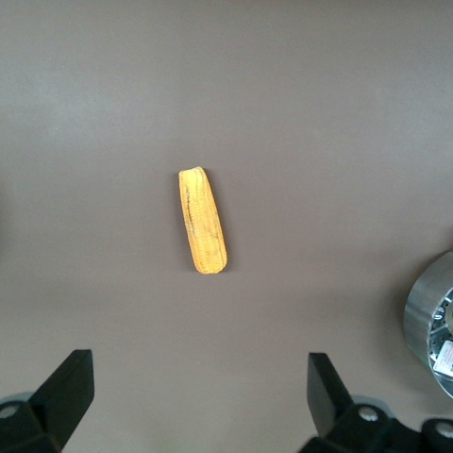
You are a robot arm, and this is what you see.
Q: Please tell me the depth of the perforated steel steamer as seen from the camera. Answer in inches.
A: 19.5 in
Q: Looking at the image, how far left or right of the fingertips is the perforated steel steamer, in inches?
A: 12.0 in right
